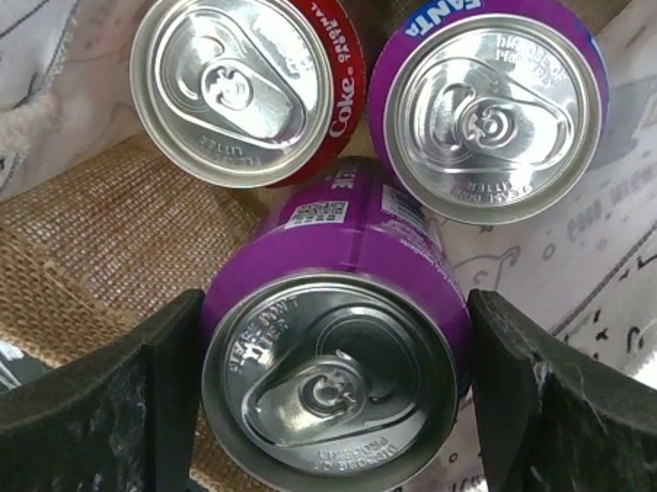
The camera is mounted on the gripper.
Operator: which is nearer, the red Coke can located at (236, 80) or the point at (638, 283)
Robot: the point at (638, 283)
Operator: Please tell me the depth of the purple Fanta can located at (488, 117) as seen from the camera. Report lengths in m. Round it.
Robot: approx. 0.14 meters
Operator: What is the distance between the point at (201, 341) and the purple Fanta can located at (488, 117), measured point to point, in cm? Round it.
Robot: approx. 9 centimeters
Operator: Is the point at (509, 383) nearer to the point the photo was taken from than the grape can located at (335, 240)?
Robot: yes
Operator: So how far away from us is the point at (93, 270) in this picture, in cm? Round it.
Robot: approx. 18 centimeters
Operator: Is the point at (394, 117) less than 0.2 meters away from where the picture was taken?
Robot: yes
